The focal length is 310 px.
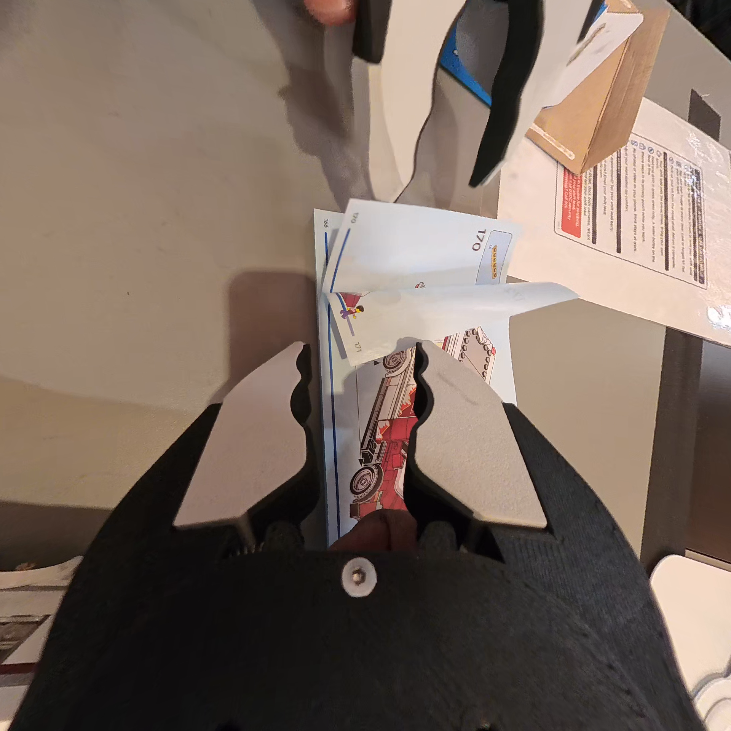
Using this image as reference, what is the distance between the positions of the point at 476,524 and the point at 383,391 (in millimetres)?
112

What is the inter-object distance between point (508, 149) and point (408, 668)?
18.2 centimetres

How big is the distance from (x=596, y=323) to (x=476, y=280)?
115mm

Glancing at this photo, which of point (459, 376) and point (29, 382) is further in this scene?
point (29, 382)

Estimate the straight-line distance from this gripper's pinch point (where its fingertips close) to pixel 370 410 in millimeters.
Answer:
41

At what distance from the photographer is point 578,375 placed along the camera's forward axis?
0.733 feet

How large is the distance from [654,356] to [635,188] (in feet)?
0.485

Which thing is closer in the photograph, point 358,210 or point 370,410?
point 358,210

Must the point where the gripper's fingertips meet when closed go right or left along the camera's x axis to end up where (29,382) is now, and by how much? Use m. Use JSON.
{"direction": "left", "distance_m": 0.142}

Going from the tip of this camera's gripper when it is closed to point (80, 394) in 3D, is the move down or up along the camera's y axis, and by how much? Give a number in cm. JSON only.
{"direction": "down", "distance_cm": 2.1}

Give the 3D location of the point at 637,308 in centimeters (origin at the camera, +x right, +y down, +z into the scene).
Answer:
(22.3, -4.7, 25.1)

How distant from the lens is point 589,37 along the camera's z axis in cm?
18.0

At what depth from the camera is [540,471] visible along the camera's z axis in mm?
72

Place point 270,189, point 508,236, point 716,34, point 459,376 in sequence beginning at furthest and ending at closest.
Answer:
point 716,34 → point 508,236 → point 270,189 → point 459,376

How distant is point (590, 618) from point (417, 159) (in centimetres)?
23.5

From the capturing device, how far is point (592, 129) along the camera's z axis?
0.254 metres

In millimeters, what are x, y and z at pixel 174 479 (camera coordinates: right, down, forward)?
(-44, 26, 70)

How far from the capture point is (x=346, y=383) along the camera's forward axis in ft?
0.549

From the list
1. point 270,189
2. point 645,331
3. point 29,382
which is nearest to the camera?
point 29,382

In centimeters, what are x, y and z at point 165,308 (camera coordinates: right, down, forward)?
(-9.7, -2.7, 14.9)

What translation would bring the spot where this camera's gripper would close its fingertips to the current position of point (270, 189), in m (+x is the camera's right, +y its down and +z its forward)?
(-0.052, -0.090, 0.027)

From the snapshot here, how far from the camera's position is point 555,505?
6.5 cm

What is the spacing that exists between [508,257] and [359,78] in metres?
0.140

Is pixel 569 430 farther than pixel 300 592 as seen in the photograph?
Yes

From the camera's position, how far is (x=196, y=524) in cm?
6.1

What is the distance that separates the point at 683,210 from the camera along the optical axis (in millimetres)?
285

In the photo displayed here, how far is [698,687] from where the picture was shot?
0.708 feet
